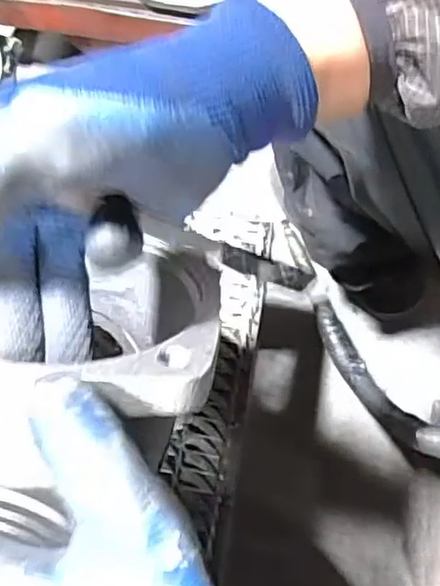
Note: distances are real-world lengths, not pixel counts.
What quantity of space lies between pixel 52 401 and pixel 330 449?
1.683 feet

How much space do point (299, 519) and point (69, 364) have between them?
0.473m

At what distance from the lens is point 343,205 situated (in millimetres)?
514

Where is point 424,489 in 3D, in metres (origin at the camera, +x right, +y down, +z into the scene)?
(0.194, 0.183, 0.654)

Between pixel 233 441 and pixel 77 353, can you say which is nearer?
pixel 77 353

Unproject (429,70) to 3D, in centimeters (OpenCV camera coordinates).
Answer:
(8.0, -8.6, 24.1)

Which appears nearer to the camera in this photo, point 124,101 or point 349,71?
point 124,101

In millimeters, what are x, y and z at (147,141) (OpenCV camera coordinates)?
(-24, -51, 208)

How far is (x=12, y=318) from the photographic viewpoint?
0.245 metres

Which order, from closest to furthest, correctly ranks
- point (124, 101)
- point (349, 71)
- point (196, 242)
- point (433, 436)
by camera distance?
point (124, 101)
point (349, 71)
point (196, 242)
point (433, 436)

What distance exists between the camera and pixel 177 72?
212 mm

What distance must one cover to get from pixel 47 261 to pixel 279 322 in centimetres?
48.6

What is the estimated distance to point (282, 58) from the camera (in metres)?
0.222

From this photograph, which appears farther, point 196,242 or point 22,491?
point 196,242

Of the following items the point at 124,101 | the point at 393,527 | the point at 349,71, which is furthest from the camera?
the point at 393,527

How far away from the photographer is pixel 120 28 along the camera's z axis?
733 millimetres

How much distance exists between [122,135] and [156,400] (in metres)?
0.101

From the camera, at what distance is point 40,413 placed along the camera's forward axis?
0.218 meters

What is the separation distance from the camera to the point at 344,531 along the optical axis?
0.658 metres

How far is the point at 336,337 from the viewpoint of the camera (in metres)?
0.654

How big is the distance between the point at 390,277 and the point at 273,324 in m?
0.170

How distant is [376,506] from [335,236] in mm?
296

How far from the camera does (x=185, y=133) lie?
8.43 inches
